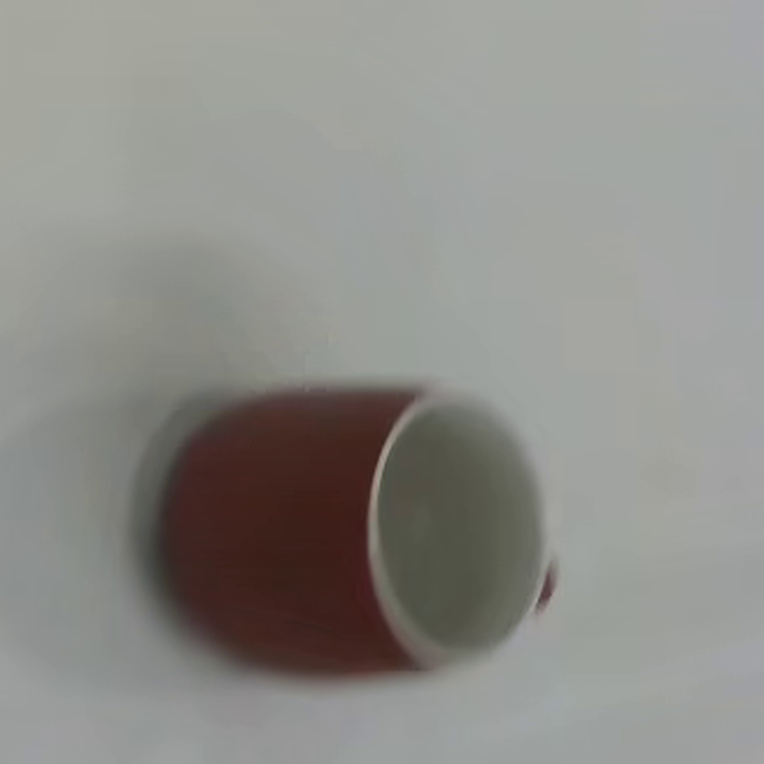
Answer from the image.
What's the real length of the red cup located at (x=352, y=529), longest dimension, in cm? In the real world, the longest dimension of the red cup located at (x=352, y=529) is about 11.1 cm.
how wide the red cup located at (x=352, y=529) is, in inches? The true width of the red cup located at (x=352, y=529) is 3.1 in.
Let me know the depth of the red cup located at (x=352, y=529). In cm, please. The distance from the camera to the red cup located at (x=352, y=529) is 36.7 cm.
